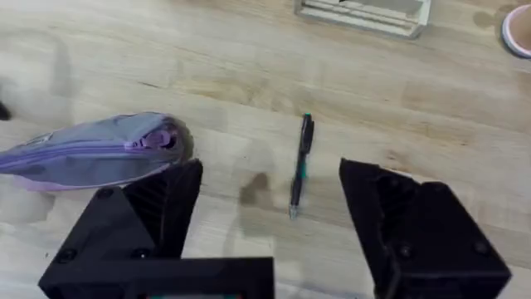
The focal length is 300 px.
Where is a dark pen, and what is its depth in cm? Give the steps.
Position in the image: (299, 166)
Edges: (292, 218), (310, 114)
Span in pixels = sqrt((310 - 292)^2 + (218 - 114)^2) = 106 px
True span ≈ 14.6 cm
Depth = focal length * true span / span in pixels = 300 * 14.6 / 106 = 41.3 cm
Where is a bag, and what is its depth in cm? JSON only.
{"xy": [91, 154], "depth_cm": 33.5}
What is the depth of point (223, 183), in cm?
42.0
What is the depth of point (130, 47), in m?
0.453
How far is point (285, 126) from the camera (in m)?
0.433
